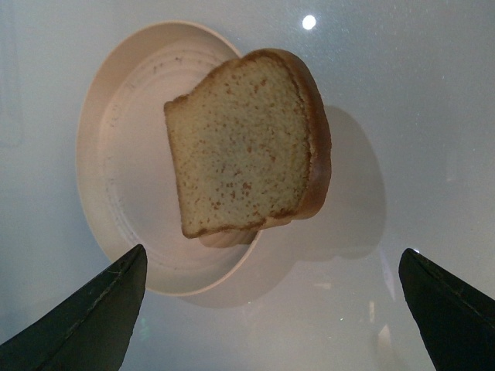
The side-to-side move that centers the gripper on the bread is 0.3 in left.
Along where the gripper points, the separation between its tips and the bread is 3.9 in.
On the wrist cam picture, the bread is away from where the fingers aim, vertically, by 0.2 in up.
